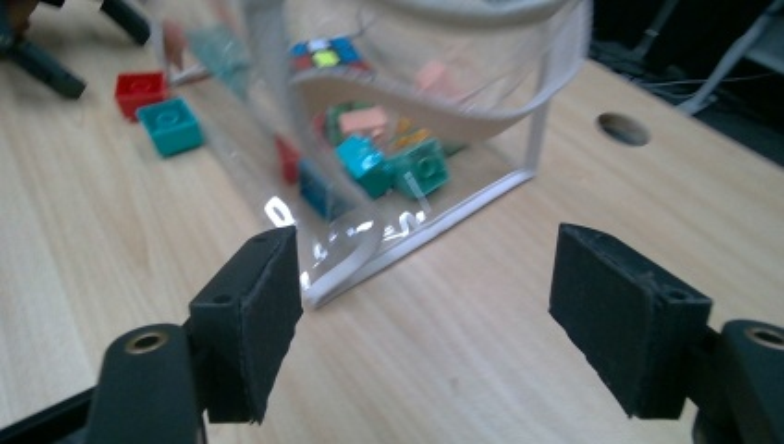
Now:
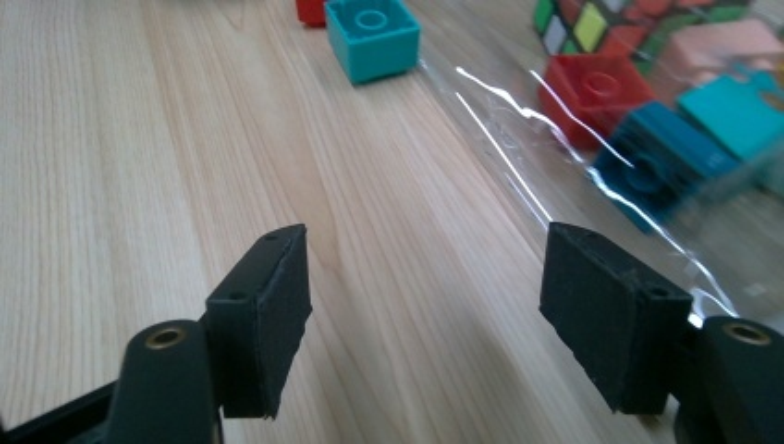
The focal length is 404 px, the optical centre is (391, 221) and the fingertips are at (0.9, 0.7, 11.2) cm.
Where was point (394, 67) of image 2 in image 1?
[185, 145]
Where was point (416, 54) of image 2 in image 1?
[200, 136]
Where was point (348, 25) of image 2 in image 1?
[152, 122]
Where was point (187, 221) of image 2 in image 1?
[46, 251]
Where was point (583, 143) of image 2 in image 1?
[292, 178]
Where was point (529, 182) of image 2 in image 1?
[267, 201]
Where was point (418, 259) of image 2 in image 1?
[196, 252]
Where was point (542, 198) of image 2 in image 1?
[273, 210]
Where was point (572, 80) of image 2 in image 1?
[284, 144]
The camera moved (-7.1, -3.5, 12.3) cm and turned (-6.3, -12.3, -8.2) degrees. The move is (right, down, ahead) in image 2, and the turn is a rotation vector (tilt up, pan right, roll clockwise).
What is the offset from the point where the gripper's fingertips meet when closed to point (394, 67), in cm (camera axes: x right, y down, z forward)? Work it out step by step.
In image 1: (185, 145)
Lens distortion: small
Without the rotation = (185, 145) rotated by (6.3, 12.3, 8.2) degrees = (295, 84)
Parallax in x = 295 - 394 = -99 px
Pixels from centre = 295 - 391 = -96 px
Depth = (focal length · move right - pixels from centre · move ahead) / parallax = (404 · (-7.1) - (-96) · 12.3) / (-99) = (-2868.4 - (-1180.8)) / (-99) = -1687.6 / (-99) = 17.0 cm
Right of the camera = (x - centre x) · depth / focal length = (394 - 391) · 17.0 / 404 = 0.1 cm
Down from the camera = (y - centre y) · depth / focal length = (67 - 221) · 17.0 / 404 = -6.5 cm
From the fingertips = (right, down, depth) - fingertips = (0.1, -6.5, 17.0) - (0.9, 0.7, 11.2) = (-0.8, -7.2, 5.8) cm
Would the fingertips close on that exact spot? no
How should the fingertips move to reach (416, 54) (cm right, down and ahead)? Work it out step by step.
In image 1: (200, 136)
Lens distortion: small
Without the rotation = (200, 136) rotated by (6.3, 12.3, 8.2) degrees = (309, 76)
Parallax in x = 309 - 416 = -107 px
Pixels from centre = 309 - 391 = -82 px
Depth = (focal length · move right - pixels from centre · move ahead) / parallax = (404 · (-7.1) - (-82) · 12.3) / (-107) = (-2868.4 - (-1008.6)) / (-107) = -1859.8 / (-107) = 17.4 cm
Right of the camera = (x - centre x) · depth / focal length = (416 - 391) · 17.4 / 404 = 1.1 cm
Down from the camera = (y - centre y) · depth / focal length = (54 - 221) · 17.4 / 404 = -7.2 cm
From the fingertips = (right, down, depth) - fingertips = (1.1, -7.2, 17.4) - (0.9, 0.7, 11.2) = (0.2, -7.9, 6.2) cm
Would the fingertips close on that exact spot? no
